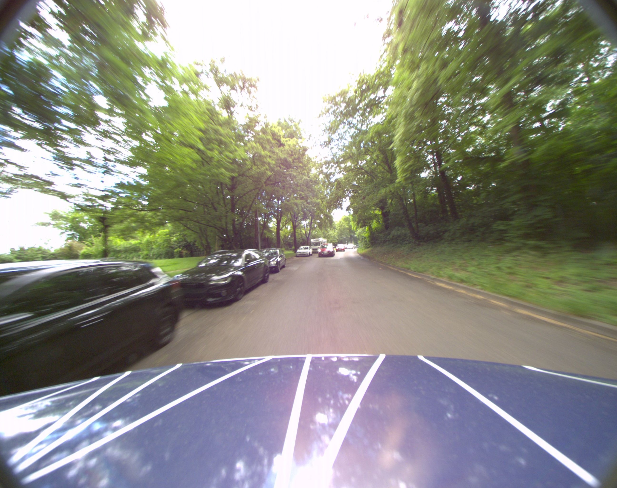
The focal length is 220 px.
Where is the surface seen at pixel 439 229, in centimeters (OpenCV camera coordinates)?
(911, -122, 1528)

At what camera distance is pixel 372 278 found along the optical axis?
964 cm

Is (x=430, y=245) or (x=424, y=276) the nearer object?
(x=424, y=276)

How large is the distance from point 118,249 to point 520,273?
158 ft

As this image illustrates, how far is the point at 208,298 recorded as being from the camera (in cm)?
531

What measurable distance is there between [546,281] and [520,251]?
2.61m

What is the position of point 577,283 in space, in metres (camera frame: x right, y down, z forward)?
(6.33, 0.87, 5.11)

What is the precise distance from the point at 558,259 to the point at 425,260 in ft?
17.3

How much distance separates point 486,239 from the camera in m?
10.8

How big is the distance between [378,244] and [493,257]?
60.4ft

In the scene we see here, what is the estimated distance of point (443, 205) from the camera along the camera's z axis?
18727 mm

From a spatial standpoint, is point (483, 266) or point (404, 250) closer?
point (483, 266)

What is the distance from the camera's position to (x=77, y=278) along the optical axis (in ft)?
8.21

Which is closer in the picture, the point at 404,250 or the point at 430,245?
the point at 430,245

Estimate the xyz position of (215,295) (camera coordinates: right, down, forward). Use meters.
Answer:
(-2.37, 1.22, 5.45)

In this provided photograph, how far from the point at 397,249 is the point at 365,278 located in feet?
33.5

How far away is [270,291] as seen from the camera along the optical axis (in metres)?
7.89

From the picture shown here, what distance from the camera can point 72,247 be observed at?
40.7 meters

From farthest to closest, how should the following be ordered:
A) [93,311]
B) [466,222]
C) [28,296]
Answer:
[466,222] > [93,311] > [28,296]

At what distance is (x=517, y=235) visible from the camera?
24.5 feet

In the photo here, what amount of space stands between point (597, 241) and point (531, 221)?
2637mm

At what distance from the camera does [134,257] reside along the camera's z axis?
3483 centimetres

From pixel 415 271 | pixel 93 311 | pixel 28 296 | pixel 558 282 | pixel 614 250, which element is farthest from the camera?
pixel 415 271
